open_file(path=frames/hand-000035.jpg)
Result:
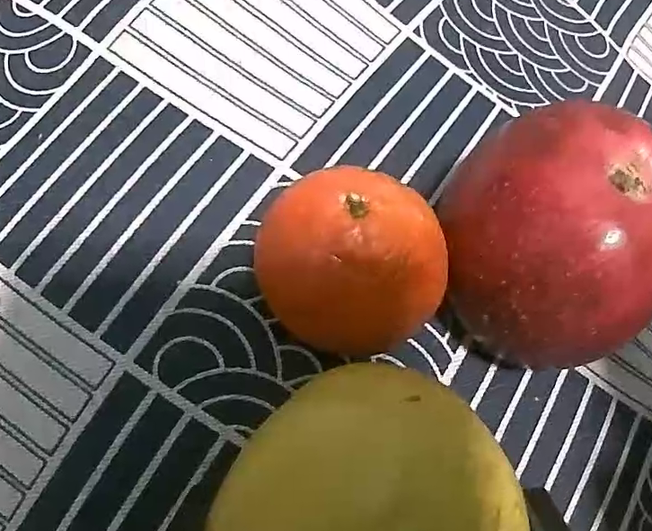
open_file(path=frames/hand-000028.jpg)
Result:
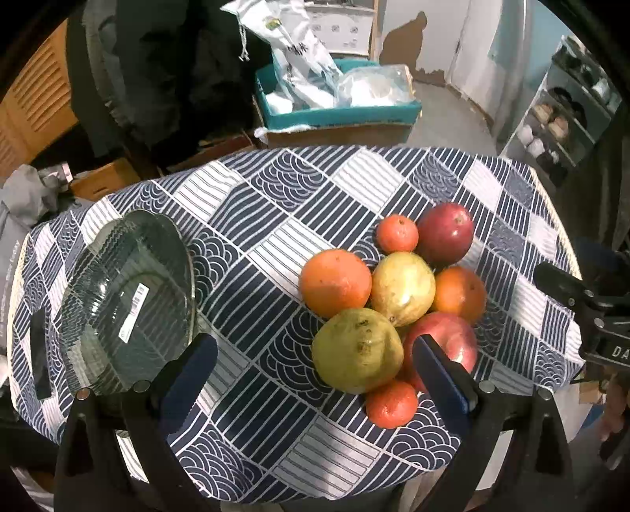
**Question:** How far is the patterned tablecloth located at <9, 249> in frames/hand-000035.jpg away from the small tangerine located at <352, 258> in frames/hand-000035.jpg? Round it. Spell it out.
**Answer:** Four inches

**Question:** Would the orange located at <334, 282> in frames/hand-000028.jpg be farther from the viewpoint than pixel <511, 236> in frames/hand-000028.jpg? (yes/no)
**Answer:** No

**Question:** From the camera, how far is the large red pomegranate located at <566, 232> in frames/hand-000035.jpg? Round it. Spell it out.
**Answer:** Five inches

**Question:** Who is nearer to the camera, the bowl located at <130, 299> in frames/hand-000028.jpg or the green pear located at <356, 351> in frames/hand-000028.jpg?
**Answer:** The green pear

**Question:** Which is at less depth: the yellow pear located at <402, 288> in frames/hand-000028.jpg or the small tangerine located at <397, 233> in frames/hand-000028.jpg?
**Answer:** The yellow pear

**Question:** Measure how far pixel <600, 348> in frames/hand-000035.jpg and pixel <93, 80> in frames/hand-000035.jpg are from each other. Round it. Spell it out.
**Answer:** Seven inches

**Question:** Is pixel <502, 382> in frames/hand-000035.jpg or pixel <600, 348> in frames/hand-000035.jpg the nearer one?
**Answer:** Pixel <600, 348> in frames/hand-000035.jpg

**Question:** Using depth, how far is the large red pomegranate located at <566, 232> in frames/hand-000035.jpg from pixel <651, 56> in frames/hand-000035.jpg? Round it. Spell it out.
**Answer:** Seven inches

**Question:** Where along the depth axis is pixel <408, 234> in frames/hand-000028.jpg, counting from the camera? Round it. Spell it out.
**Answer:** Nine inches

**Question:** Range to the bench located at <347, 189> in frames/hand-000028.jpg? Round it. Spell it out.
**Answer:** Eleven inches

